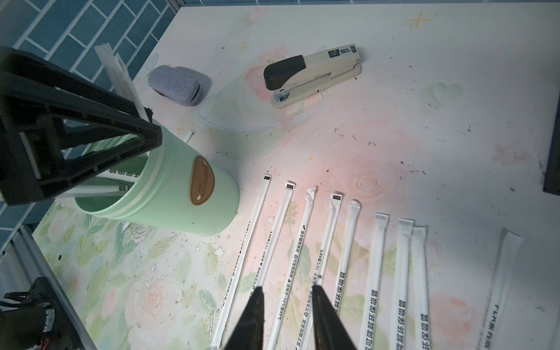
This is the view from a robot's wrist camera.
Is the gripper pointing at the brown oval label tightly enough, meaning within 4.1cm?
No
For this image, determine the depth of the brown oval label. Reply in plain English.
Roughly 24.1cm.
